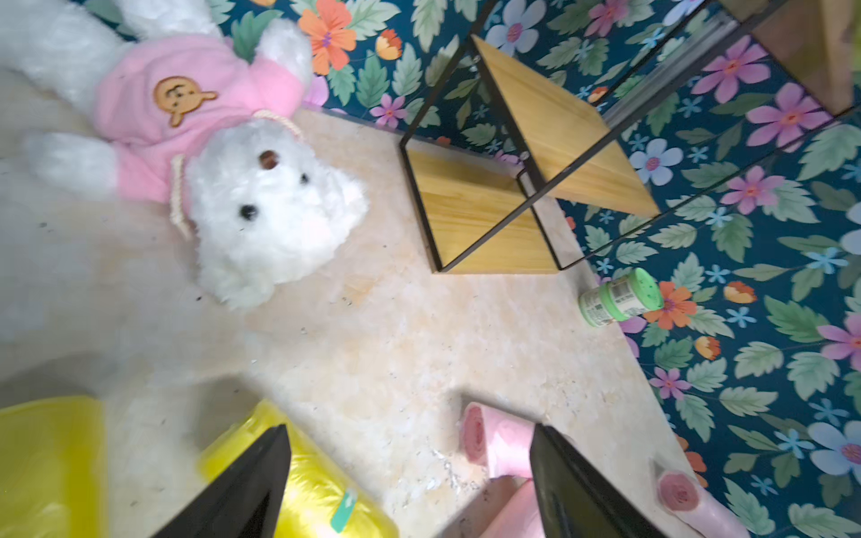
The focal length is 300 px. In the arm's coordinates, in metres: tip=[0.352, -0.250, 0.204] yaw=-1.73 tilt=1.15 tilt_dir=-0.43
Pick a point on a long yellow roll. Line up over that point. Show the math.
Long yellow roll: pixel (327, 507)
Where the gripper would land: (304, 470)
Offset right in the picture: about 0.018 m
Offset up in the picture: about -0.018 m
Picture right, in the arm's axes = (cos(yaw), sin(yaw)) = (cos(-1.73), sin(-1.73)) = (-0.159, -0.987)
Picture up, in the arm's axes = (-sin(yaw), cos(yaw)) = (0.987, -0.159)
Move = offset right * picture right + offset up * picture up = 0.018 * (-0.159, -0.987) + (-0.018) * (0.987, -0.159) = (-0.021, -0.015) m
New position = tip + move = (0.352, -0.250) + (-0.021, -0.015) = (0.331, -0.265) m
Distance to move = sqrt((-0.021)^2 + (-0.015)^2) = 0.026 m
Lined up already (within 0.02 m)? 0.026 >= 0.02, so no
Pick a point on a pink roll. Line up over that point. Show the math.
Pink roll: pixel (494, 432)
Where the gripper would land: (304, 470)
Offset right in the picture: about 0.173 m
Offset up in the picture: about 0.033 m
Picture right, in the arm's axes = (cos(yaw), sin(yaw)) = (cos(-1.73), sin(-1.73)) = (-0.159, -0.987)
Picture up, in the arm's axes = (-sin(yaw), cos(yaw)) = (0.987, -0.159)
Move = offset right * picture right + offset up * picture up = 0.173 * (-0.159, -0.987) + 0.033 * (0.987, -0.159) = (0.005, -0.176) m
New position = tip + move = (0.352, -0.250) + (0.005, -0.176) = (0.357, -0.426) m
Distance to move = sqrt(0.005^2 + (-0.176)^2) = 0.176 m
Lined up already (within 0.02 m)? 0.176 >= 0.02, so no
